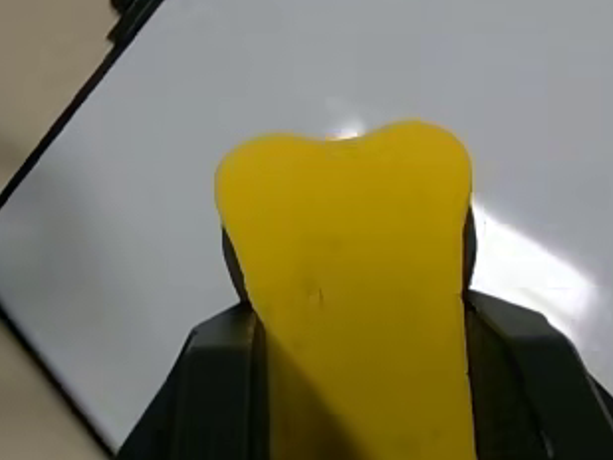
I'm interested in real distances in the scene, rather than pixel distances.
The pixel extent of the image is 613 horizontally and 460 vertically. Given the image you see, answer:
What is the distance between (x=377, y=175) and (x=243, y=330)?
29 millimetres

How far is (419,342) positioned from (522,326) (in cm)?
1.2

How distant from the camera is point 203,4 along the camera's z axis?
25.6cm

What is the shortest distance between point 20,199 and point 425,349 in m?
0.198

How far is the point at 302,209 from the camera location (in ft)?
0.323

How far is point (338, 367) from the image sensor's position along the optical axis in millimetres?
90

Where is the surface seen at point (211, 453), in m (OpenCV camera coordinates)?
(-0.008, 0.019, 0.067)

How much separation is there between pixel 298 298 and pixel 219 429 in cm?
2.7

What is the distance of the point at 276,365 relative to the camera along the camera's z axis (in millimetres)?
91

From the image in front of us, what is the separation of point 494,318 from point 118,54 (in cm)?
20.6

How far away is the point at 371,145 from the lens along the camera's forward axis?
0.105 meters

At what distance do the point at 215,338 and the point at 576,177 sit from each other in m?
0.129

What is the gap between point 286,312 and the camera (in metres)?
0.093

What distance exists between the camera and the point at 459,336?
3.63 inches

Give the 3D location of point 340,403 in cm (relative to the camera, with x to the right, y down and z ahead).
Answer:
(0.4, 2.0, 8.9)

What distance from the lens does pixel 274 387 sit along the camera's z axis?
0.090m

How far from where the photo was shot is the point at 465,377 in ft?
0.295

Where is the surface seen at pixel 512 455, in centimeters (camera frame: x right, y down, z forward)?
(2.0, 2.2, 7.5)
